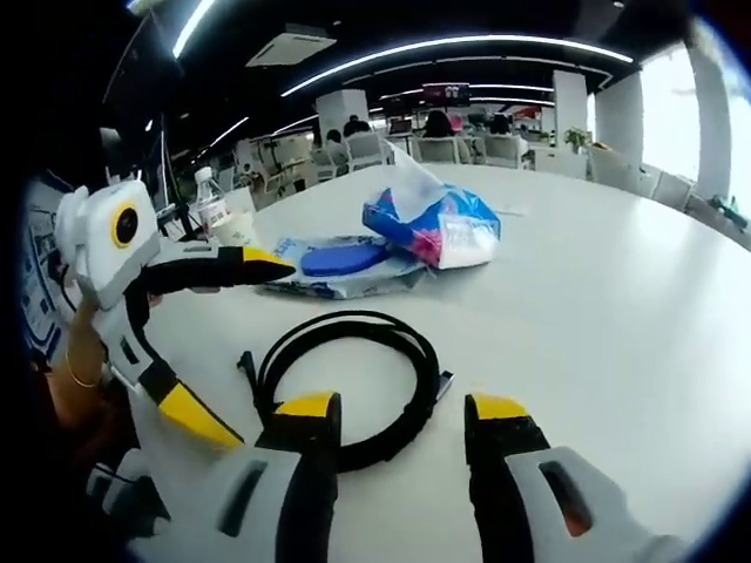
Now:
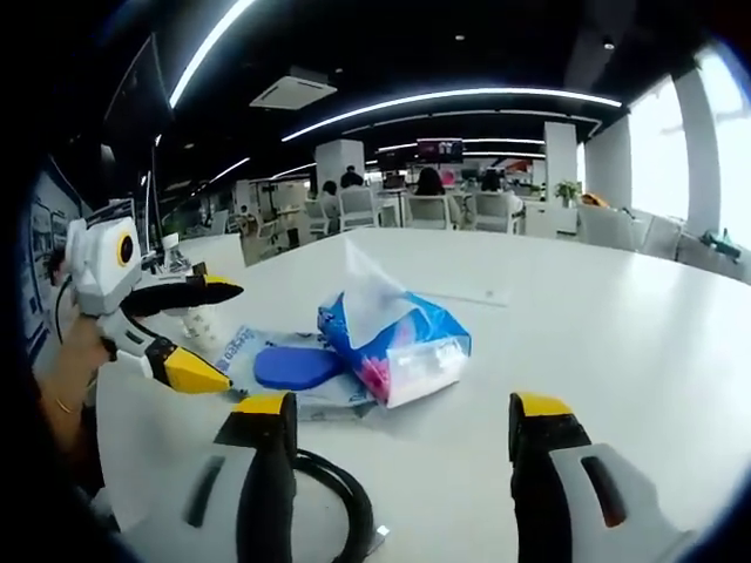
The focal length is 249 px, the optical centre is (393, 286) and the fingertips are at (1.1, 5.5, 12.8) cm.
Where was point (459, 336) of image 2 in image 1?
[491, 220]
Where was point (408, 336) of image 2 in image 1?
[453, 208]
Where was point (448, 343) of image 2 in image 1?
[482, 224]
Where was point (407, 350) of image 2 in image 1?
[453, 219]
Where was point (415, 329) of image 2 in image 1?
[457, 205]
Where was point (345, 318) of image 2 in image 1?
[393, 204]
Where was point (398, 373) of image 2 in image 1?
[447, 235]
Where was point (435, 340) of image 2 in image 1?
[473, 218]
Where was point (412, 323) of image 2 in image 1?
[454, 201]
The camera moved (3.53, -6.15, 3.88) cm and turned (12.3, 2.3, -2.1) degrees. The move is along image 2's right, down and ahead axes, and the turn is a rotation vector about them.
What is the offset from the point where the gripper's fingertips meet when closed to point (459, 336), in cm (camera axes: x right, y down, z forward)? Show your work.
In image 1: (491, 220)
Lens distortion: too large to triangulate
Depth by eye ≈ 21.9 cm
Right of the camera ≈ 6.0 cm
Down from the camera ≈ 4.5 cm
Offset = (right, down, depth) - fingertips = (6.0, 4.5, 21.9) - (1.1, 5.5, 12.8) = (4.9, -1.0, 9.1) cm
Would closing now pinch that exact spot? no
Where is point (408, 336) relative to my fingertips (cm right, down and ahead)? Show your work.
In image 1: (453, 208)
Lens distortion: too large to triangulate
Depth by eye ≈ 19.6 cm
Right of the camera = (x - centre x) * depth / focal length = (408 - 393) * 19.6 / 249 = 1.2 cm
Down from the camera = (y - centre y) * depth / focal length = (336 - 286) * 19.6 / 249 = 3.9 cm
Offset = (right, down, depth) - fingertips = (1.2, 3.9, 19.6) - (1.1, 5.5, 12.8) = (0.1, -1.6, 6.8) cm
Would closing now pinch that exact spot? no
